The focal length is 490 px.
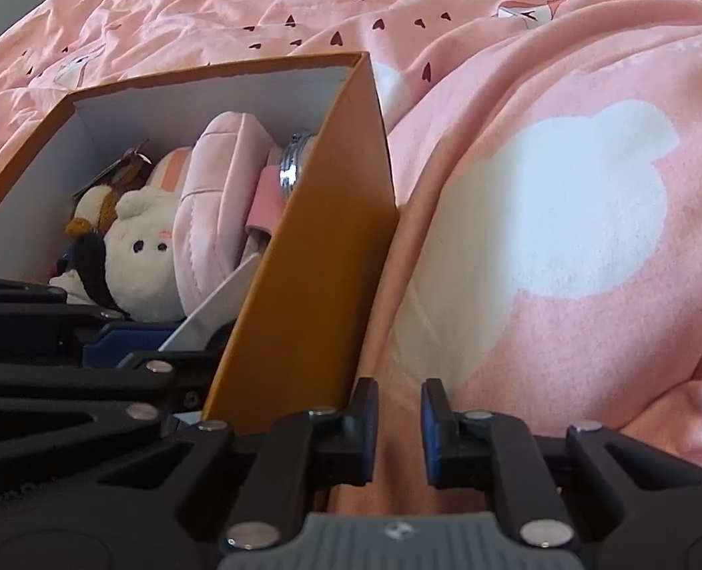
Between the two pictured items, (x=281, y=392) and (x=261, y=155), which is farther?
(x=261, y=155)

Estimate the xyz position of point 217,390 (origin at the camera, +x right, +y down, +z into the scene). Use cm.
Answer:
(-3.7, 2.9, 13.2)

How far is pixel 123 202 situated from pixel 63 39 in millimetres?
549

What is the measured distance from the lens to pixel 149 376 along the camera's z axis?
0.391 ft

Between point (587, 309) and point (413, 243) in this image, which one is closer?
point (587, 309)

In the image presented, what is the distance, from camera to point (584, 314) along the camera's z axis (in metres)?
0.139

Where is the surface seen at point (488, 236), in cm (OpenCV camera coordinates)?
(5.2, -1.8, 18.3)

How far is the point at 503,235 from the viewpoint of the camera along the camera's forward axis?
0.576 feet

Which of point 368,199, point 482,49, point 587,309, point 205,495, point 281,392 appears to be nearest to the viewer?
point 205,495

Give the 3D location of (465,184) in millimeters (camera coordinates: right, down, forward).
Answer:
(51, -46, 220)

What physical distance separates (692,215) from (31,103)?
580 millimetres

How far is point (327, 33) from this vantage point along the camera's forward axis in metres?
0.379

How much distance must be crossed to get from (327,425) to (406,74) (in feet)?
1.014

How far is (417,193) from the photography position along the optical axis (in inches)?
9.86

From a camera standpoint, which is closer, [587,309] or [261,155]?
[587,309]

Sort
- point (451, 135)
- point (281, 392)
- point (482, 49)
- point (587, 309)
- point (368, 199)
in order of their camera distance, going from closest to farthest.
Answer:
point (587, 309) < point (281, 392) < point (368, 199) < point (451, 135) < point (482, 49)

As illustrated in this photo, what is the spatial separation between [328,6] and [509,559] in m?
0.515

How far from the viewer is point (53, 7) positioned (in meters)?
0.624

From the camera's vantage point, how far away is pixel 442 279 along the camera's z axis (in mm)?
196

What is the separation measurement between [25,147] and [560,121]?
0.309 m

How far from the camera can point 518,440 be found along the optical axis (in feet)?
0.288

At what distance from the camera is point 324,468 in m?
0.092

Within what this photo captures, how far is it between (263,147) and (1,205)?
173 mm
